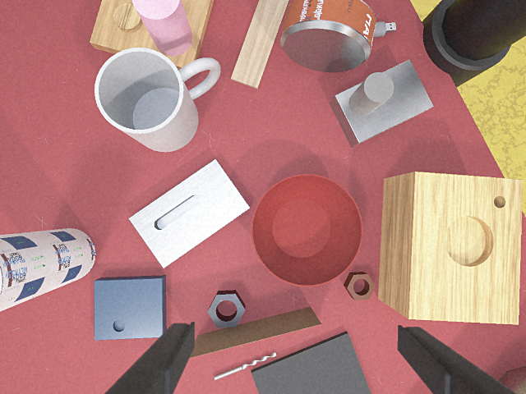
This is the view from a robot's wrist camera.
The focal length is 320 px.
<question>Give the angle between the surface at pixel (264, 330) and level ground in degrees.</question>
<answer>90°</answer>
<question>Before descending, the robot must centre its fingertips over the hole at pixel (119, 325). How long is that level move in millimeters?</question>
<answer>157 millimetres</answer>
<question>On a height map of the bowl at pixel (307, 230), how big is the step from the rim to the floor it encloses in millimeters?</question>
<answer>33 millimetres</answer>
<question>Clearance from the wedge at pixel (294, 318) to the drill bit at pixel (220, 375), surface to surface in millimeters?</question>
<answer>15 millimetres</answer>
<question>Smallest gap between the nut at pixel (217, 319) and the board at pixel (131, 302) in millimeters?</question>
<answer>44 millimetres</answer>
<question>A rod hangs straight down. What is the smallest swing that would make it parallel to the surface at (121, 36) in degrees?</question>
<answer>89°</answer>
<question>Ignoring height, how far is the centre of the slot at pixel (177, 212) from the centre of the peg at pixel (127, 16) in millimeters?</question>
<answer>201 millimetres</answer>
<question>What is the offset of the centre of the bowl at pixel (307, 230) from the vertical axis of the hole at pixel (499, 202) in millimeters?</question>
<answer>168 millimetres</answer>
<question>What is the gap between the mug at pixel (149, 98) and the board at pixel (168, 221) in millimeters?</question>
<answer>32 millimetres</answer>
